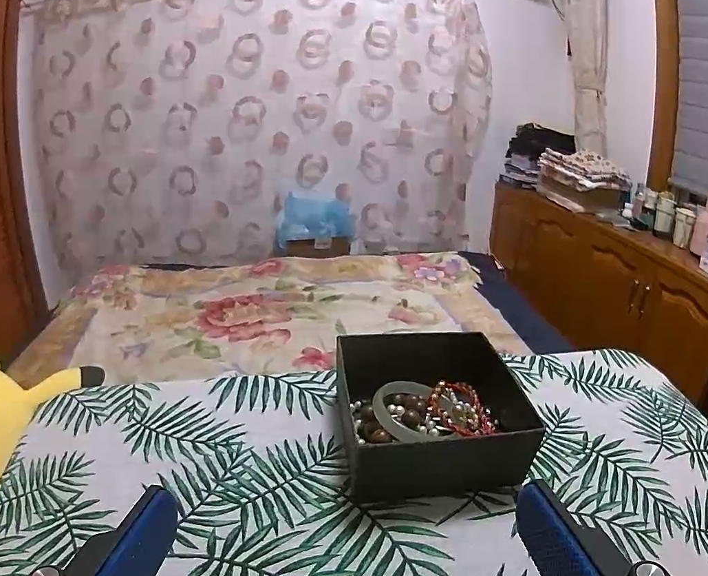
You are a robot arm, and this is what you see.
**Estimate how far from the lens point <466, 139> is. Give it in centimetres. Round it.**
I'd say 208 cm.

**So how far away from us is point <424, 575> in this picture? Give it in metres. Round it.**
I'd estimate 0.20 m.

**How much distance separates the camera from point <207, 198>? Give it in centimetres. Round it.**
The camera is 197 cm from point <207, 198>.

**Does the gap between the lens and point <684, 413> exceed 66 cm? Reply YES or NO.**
NO

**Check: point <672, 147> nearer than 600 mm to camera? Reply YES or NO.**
NO

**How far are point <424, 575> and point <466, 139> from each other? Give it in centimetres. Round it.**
Best guess: 218 cm.

